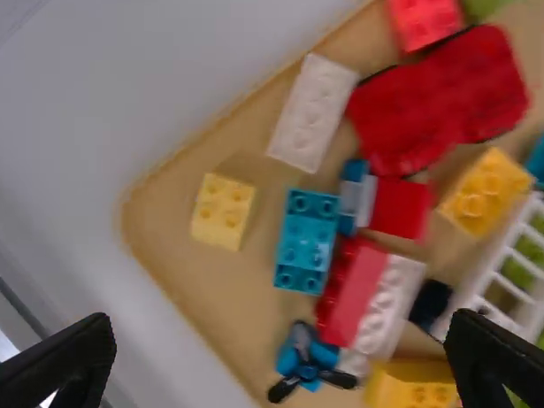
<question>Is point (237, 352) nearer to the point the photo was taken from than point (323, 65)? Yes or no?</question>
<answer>No</answer>
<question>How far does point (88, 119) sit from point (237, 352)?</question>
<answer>That's roughly 19.2 centimetres.</answer>
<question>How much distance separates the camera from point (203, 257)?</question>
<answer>Depth: 24.1 centimetres.</answer>
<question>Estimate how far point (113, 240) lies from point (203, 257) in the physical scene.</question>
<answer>~6.6 centimetres</answer>
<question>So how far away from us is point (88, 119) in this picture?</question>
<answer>23.5 centimetres or so.</answer>
